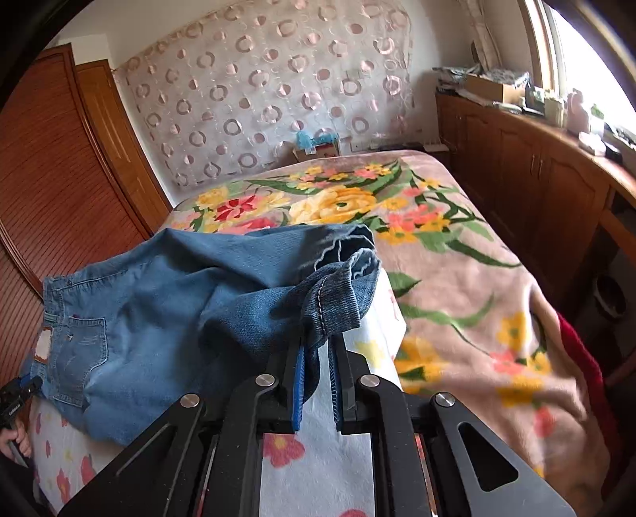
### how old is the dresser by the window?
Can't tell its age from a photo.

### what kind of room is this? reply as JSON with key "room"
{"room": "bedroom"}

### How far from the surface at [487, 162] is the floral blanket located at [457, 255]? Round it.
112 cm

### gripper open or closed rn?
The gripper's jaws are apart, so it's open.

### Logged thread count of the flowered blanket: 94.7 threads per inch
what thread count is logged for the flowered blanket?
94.7 threads per inch

